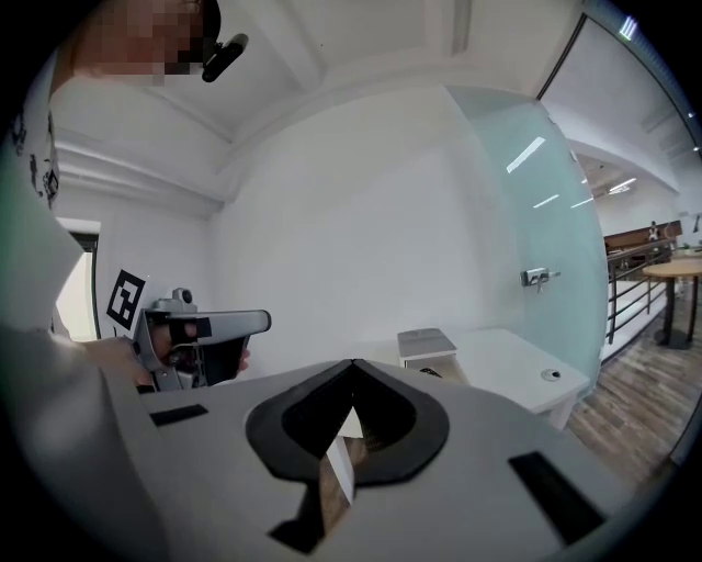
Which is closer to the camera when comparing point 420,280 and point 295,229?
point 420,280

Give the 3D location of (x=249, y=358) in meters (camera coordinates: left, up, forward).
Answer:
(0.874, -0.675, 1.198)

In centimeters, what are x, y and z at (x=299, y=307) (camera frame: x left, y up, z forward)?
(33.9, -18.7, 103.6)

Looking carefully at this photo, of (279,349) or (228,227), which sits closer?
(279,349)

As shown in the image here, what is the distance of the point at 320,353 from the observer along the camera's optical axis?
1005 millimetres

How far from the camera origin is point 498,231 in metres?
0.709

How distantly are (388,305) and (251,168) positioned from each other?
1.586 meters

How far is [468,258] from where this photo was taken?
763mm

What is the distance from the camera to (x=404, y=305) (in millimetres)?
862

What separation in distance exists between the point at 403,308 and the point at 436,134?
1.100 meters

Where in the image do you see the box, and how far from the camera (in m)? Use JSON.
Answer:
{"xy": [427, 348], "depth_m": 0.544}

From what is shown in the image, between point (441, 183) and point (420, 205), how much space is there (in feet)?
0.612

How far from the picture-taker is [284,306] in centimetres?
107.2

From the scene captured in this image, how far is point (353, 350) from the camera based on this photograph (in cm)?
89.6

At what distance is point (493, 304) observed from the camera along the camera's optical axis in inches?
28.59

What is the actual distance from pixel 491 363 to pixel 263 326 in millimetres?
709

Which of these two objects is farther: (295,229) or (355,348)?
(295,229)

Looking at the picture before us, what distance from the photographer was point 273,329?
1.106 meters
